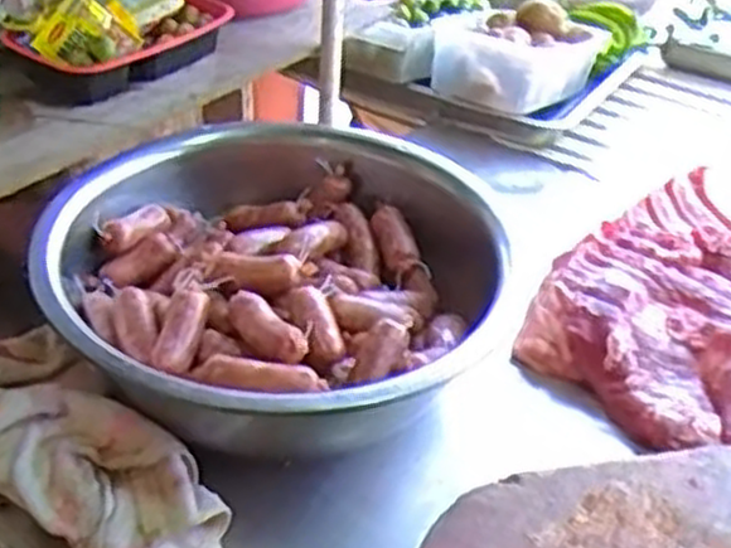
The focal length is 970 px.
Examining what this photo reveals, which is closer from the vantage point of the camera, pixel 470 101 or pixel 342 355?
pixel 342 355

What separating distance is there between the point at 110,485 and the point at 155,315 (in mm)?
141

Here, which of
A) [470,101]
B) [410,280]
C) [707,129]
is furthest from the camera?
[707,129]

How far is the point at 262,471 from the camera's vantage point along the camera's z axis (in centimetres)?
70.5

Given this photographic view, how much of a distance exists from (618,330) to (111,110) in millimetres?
486

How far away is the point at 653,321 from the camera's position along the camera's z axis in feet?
2.73

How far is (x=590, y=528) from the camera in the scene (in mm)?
582

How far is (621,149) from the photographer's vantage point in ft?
3.95

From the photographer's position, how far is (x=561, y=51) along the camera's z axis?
1.21 meters

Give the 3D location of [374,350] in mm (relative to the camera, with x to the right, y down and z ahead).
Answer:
(6, 55, 698)

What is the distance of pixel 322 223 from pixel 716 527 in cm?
40.5

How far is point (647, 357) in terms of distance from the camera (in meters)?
0.81

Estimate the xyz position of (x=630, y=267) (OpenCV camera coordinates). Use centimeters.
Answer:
(23.1, -0.5, 87.7)

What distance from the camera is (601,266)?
87.9 centimetres

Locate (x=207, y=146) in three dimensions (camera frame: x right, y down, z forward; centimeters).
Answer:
(-14.2, -11.5, 86.2)

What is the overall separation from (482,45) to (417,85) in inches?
3.62

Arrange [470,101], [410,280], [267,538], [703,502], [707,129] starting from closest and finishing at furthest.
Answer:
[703,502]
[267,538]
[410,280]
[470,101]
[707,129]

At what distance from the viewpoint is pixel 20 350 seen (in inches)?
29.83

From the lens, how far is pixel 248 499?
2.270ft

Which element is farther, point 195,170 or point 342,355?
point 195,170

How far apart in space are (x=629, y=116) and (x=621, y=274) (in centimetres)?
45.8

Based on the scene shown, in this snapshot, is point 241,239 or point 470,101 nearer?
point 241,239

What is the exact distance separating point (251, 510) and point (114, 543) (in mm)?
105
